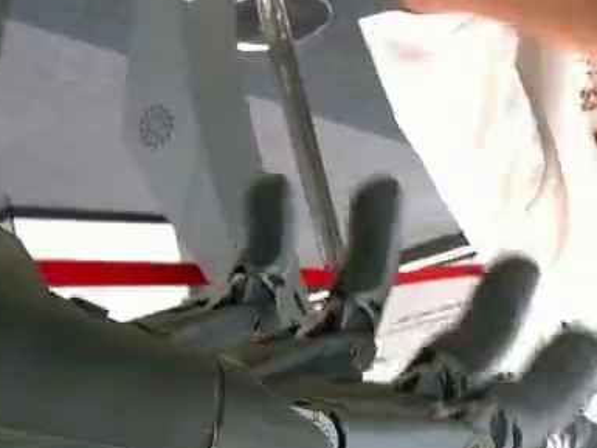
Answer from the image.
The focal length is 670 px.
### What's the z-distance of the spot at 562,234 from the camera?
0.60 metres

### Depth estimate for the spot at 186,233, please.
1.42 metres

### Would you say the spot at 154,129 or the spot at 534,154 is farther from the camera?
the spot at 154,129

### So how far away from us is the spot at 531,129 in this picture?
0.56 metres

